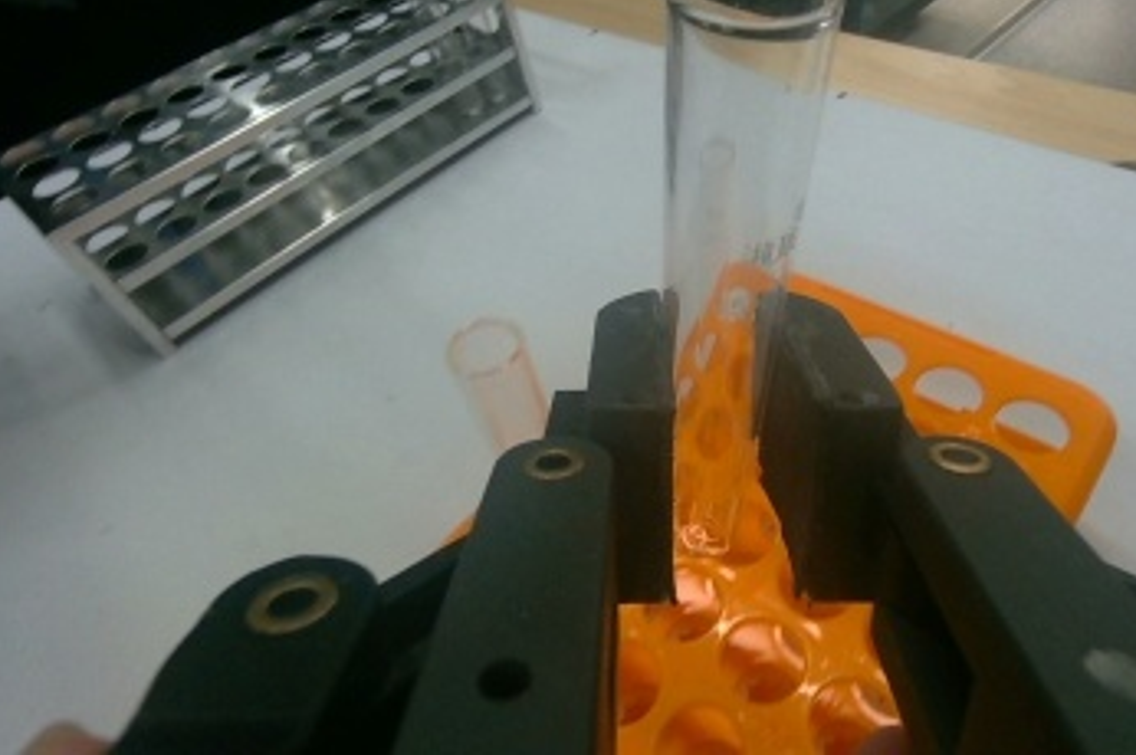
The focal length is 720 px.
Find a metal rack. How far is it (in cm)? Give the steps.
Location: (192, 185)
Opposite edges: (68, 260), (520, 47)
Apparent span = √((520 − 68)² + (260 − 47)²) = 500 px
True span ≈ 23.8 cm
Depth = focal length × true span / apparent span = 720 × 23.8 / 500 = 34.3 cm
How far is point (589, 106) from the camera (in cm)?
42.6
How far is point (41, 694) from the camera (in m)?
0.228
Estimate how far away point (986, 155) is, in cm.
33.9
